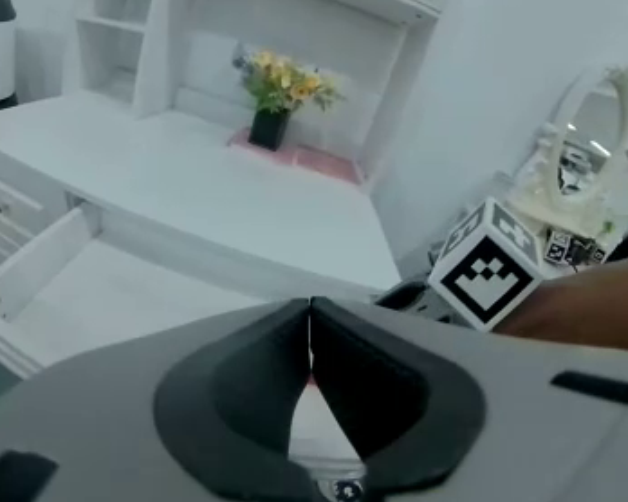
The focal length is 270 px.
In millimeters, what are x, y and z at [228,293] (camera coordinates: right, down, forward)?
(-159, 83, 512)

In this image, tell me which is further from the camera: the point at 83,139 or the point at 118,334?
the point at 83,139

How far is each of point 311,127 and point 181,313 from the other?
716 mm

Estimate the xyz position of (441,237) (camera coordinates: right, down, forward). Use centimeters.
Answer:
(57.0, -4.2, 117.6)

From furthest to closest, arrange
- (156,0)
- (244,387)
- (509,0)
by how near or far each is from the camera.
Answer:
(509,0), (156,0), (244,387)

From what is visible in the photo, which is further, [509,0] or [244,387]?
[509,0]

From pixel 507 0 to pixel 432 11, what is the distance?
51.3 cm

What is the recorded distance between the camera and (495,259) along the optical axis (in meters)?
0.183

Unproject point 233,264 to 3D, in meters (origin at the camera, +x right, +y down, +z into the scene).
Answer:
(-0.150, 0.029, 0.512)

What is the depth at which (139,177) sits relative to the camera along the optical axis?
45.6 cm

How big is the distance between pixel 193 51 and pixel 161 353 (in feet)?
3.283

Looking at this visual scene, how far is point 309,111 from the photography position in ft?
2.743

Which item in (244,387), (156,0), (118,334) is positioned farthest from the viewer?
(156,0)

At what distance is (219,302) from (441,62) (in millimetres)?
979

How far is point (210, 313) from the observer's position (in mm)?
466

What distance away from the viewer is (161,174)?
0.494 m

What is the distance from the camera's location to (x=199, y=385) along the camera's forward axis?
0.195 feet

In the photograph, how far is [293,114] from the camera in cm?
84.3

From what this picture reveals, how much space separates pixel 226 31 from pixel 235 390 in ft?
3.220

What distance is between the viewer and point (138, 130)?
1.928 feet

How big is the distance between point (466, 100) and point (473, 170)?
0.963ft

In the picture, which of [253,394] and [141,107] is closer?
[253,394]

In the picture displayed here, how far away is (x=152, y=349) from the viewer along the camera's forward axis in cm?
7.2
